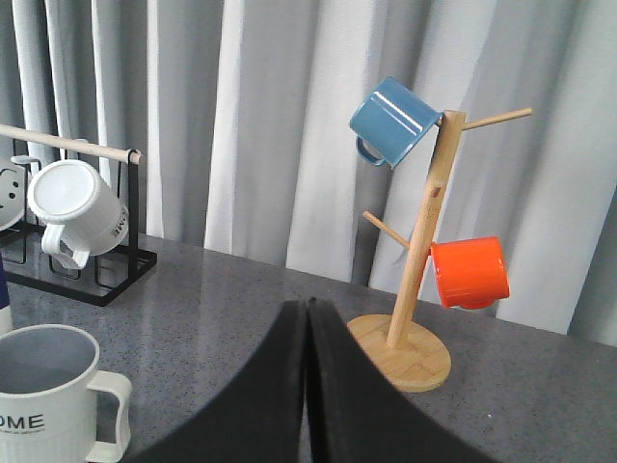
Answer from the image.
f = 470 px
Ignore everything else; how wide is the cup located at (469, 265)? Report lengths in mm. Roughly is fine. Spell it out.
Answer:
sixty-nine millimetres
